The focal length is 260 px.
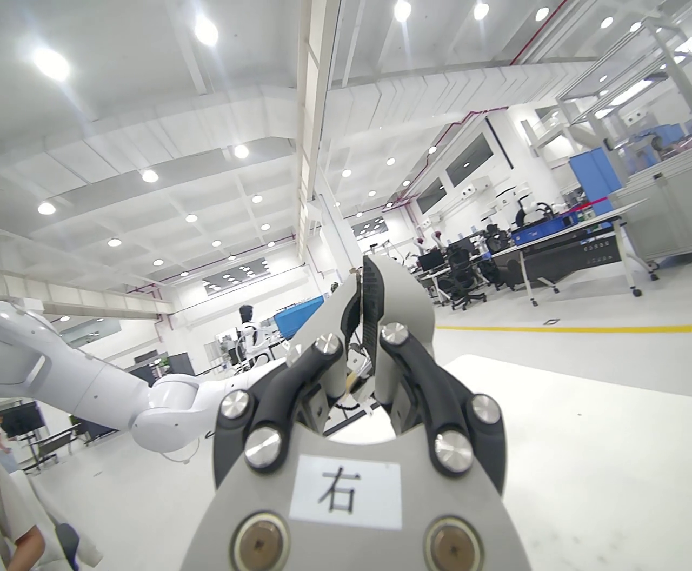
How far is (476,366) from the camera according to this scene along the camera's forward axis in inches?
26.56

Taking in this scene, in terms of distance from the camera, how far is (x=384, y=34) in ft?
9.443

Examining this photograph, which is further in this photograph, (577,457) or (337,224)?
(337,224)

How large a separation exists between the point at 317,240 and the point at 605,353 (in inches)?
242.82

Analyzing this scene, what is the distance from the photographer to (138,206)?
156.83 inches

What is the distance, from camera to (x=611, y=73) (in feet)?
7.249

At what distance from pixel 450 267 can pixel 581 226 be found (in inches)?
106.35

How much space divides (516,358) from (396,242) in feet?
16.388

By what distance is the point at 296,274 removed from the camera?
693.8 cm

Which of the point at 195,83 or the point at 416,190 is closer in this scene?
the point at 195,83

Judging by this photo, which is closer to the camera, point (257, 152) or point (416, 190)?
point (257, 152)

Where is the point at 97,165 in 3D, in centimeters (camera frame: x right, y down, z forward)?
(-295.4, -126.1, 271.6)

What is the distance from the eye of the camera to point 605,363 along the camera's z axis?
148.9 centimetres

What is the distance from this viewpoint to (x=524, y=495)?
296 mm

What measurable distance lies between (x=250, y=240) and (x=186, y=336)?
9.526ft

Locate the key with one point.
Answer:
[355,305]

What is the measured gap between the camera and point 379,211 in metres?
7.016

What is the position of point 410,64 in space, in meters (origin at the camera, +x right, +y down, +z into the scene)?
(0.840, -2.893, 3.414)
